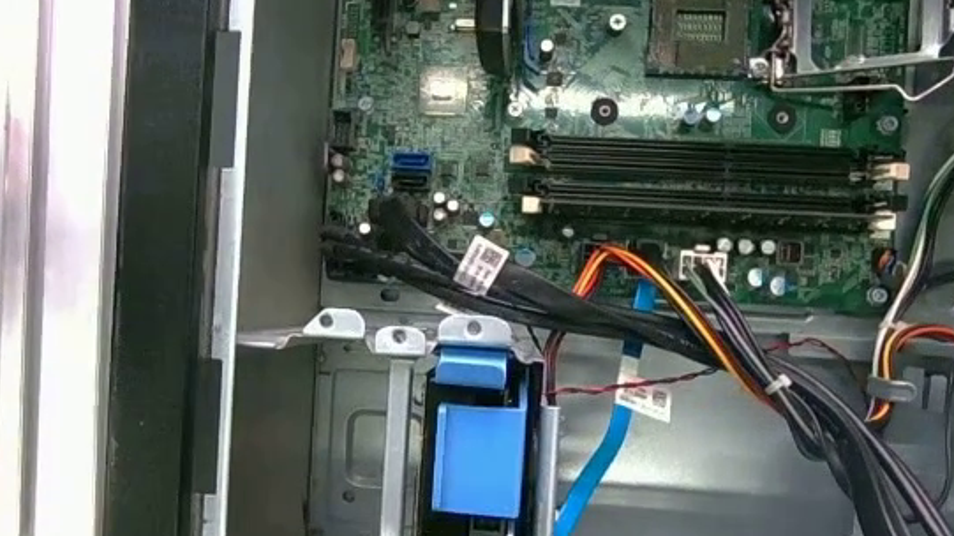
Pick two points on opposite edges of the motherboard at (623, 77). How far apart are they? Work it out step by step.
Physical span ≈ 24.3 cm
Edge pixels: (338, 53), (906, 101)
Span in pixels = sqrt((906 - 338)^2 + (101 - 53)^2) = 570 px
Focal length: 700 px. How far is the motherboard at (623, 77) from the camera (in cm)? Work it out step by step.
Distance from the camera = focal length * physical span / span in pixels = 700 * 24.3 / 570 = 29.8 cm
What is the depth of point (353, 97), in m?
0.311
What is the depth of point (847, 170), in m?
0.287
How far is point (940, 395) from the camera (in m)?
0.245
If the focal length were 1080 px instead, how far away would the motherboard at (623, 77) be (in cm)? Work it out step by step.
Distance from the camera = focal length * physical span / span in pixels = 1080 * 24.3 / 570 = 46.0 cm
